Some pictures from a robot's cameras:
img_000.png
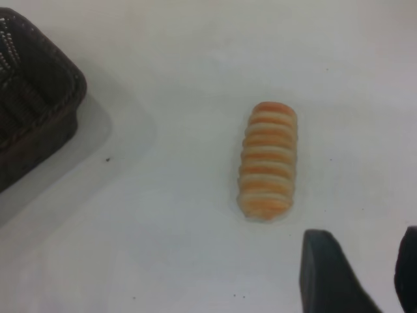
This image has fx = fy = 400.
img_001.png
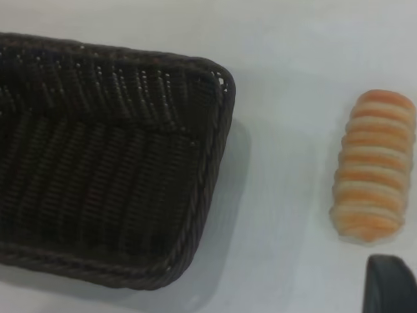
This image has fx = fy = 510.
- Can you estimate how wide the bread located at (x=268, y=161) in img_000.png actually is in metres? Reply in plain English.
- From the image, the width of the bread located at (x=268, y=161) in img_000.png is estimated at 0.062 metres.
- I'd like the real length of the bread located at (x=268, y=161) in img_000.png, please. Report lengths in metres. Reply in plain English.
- The longest side of the bread located at (x=268, y=161) in img_000.png is approximately 0.144 metres.
